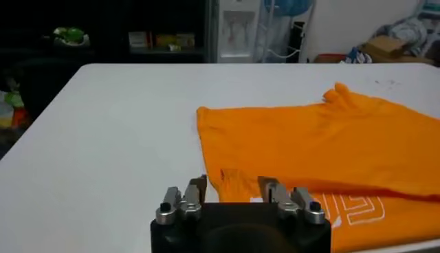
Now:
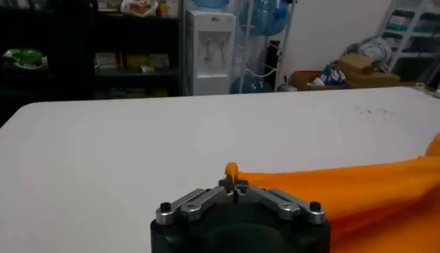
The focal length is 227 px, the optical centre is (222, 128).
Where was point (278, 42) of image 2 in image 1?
[303, 23]
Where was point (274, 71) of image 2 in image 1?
[297, 53]
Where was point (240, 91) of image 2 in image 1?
hidden
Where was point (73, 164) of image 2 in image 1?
[124, 104]
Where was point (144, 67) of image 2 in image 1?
[171, 46]
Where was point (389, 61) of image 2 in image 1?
[423, 44]
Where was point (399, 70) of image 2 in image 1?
[433, 54]
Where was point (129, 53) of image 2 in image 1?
[158, 33]
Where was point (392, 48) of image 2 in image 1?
[428, 30]
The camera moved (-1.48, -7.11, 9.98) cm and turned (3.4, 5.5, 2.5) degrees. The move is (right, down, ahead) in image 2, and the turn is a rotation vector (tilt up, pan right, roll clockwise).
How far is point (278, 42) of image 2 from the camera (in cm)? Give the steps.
Same point in image 1: (303, 23)
Lens distortion: small
Without the rotation = (303, 23) rotated by (-3.4, -5.5, -2.5) degrees = (273, 39)
Shift in x = 273 - 278 = -5 px, too small to triangulate
Estimated depth ≈ 192.8 cm
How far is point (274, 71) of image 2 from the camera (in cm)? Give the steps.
Same point in image 1: (297, 53)
Lens distortion: small
Without the rotation = (297, 53) rotated by (-3.4, -5.5, -2.5) degrees = (270, 67)
Shift in x = 270 - 274 = -4 px, too small to triangulate
Estimated depth ≈ 191.6 cm
